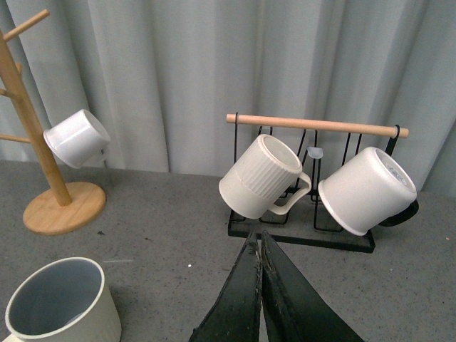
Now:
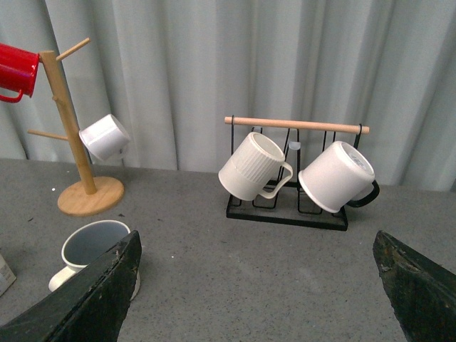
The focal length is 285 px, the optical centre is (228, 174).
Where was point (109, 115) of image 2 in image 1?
[81, 111]
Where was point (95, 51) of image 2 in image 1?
[64, 31]
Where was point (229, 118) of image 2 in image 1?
[232, 116]
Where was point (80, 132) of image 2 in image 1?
[45, 133]
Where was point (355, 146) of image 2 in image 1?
[389, 152]
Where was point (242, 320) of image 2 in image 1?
out of view
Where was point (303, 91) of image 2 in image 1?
[321, 81]
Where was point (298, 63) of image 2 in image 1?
[316, 46]
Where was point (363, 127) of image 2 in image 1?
[402, 130]
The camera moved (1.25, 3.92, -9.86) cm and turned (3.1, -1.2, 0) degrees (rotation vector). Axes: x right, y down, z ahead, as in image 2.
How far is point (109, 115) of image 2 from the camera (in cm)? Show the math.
Same point in image 1: (81, 111)
Lens distortion: small
Corrected for the turn = (81, 111) rotated by (-3.1, 1.2, 0) degrees = (90, 128)
Parallax in x = 90 - 109 = -19 px
Pixels from centre = 90 - 228 = -138 px
Depth = (focal length × move right - pixels from centre × move ahead) / parallax = (285 × 1.25 - (-138) × (-9.86)) / (-19) = (356.25 - 1360.68) / (-19) = -1004.43 / (-19) = 52.9 cm
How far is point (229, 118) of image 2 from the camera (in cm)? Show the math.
Same point in image 1: (232, 116)
Lens distortion: small
Corrected for the turn = (232, 116) rotated by (-3.1, 1.2, 0) degrees = (238, 132)
Parallax in y = 132 - 118 = 14 px
Pixels from centre = 132 - 174 = -42 px
Depth = (focal length × move down - pixels from centre × move ahead) / parallax = (285 × 3.92 - (-42) × (-9.86)) / 14 = (1117.2 - 414.12) / 14 = 703.08 / 14 = 50.2 cm
